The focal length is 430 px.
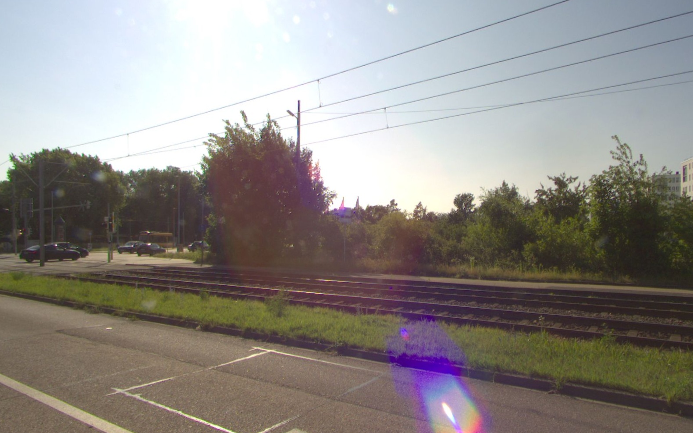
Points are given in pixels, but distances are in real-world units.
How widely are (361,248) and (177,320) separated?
1888cm

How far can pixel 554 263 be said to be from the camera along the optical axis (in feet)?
69.6

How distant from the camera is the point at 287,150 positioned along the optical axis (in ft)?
105

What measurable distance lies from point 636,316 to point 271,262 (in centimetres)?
2376

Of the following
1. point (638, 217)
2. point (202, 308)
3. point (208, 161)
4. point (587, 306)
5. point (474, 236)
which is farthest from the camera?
point (208, 161)

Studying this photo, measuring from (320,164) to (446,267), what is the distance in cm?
1398

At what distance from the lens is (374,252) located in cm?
2582

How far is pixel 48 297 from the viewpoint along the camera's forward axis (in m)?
11.9

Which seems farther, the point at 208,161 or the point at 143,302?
the point at 208,161

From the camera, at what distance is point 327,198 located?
3019 centimetres

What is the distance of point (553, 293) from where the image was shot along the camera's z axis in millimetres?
13176

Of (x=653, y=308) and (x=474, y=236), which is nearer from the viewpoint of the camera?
(x=653, y=308)

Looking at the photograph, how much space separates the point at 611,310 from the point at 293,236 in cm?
2307

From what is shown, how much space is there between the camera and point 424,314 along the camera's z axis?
33.7ft

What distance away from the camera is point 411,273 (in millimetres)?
22709

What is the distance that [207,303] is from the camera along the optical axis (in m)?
9.88

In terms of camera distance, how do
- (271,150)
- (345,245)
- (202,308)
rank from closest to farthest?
(202,308)
(345,245)
(271,150)

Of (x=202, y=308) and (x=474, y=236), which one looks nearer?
(x=202, y=308)

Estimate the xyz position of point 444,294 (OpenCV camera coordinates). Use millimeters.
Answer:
(2952, 2265, 12797)

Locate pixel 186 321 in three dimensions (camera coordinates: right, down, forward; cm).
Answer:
(-308, 195, 836)

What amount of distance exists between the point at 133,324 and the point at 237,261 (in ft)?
79.3

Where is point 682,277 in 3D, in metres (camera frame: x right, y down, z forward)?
(13.09, 2.29, 16.14)

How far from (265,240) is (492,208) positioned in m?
16.9
